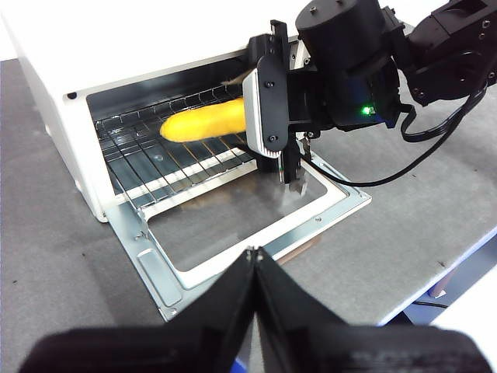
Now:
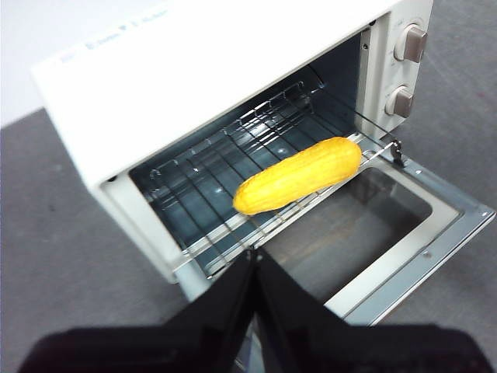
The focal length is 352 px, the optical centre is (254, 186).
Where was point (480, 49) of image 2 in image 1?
hidden
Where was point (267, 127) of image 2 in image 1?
hidden
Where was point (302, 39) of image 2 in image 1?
[247, 33]
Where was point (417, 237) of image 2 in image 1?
[313, 207]
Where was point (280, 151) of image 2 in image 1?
hidden
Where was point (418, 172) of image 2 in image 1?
[322, 164]
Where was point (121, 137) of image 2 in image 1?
[89, 67]
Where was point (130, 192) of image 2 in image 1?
[87, 115]
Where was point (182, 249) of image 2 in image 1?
[116, 192]
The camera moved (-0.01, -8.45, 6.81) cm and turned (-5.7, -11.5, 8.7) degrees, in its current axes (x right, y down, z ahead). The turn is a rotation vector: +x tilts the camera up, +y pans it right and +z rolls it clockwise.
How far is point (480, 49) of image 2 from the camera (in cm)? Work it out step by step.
Match in image 1: hidden, so can't triangulate
Depth by eye ≈ 56.3 cm
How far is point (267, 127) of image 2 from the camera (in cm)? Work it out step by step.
Match in image 1: hidden, so can't triangulate
Depth by eye ≈ 49.0 cm
